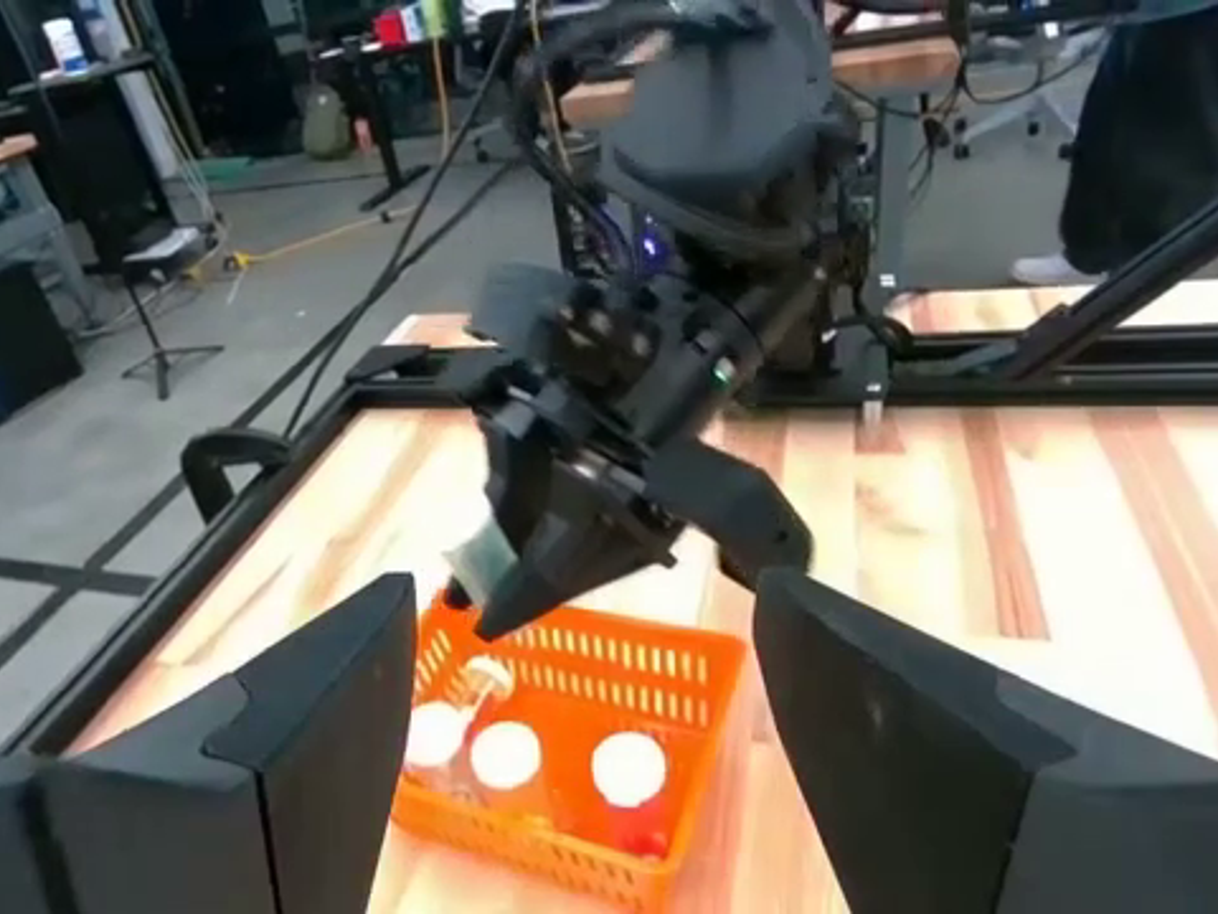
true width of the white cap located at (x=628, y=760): 3 cm.
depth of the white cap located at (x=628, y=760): 30 cm.
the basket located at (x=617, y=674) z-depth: 39 cm.
